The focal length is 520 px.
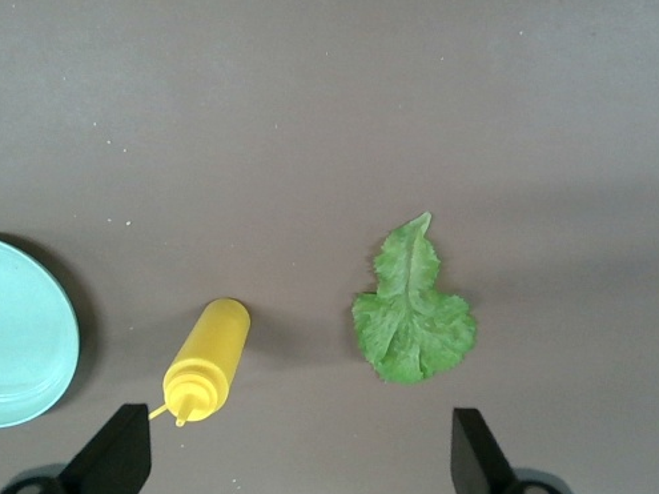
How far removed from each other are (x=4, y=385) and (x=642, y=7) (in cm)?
70.3

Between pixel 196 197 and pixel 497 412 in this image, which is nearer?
pixel 196 197

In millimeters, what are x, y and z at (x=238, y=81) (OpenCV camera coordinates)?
(-81, -148, 457)

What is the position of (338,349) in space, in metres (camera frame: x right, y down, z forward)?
(0.009, 0.102, 0.519)

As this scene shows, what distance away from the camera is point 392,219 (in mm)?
485

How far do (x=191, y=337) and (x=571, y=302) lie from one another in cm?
36.1

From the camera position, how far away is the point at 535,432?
21.18 inches

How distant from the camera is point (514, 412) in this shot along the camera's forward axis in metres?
0.53

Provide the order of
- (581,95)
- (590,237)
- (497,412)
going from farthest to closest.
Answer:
(497,412) > (590,237) > (581,95)

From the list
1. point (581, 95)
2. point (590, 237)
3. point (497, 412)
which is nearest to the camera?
point (581, 95)

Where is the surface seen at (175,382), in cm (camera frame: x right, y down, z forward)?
(-10.8, 9.5, 36.6)

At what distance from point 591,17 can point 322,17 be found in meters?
0.24

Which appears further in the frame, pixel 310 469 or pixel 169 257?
pixel 310 469

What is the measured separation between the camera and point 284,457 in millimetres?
551

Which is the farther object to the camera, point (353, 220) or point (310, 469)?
point (310, 469)

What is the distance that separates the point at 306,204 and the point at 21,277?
11.17 inches

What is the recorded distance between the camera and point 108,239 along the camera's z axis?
0.49 m

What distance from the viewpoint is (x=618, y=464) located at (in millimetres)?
545

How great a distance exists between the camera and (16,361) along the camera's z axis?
522mm

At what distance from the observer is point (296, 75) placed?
17.89 inches

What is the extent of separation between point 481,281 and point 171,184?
30.9 centimetres

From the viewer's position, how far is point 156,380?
0.53 metres

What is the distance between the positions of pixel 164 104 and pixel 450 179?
0.885 ft
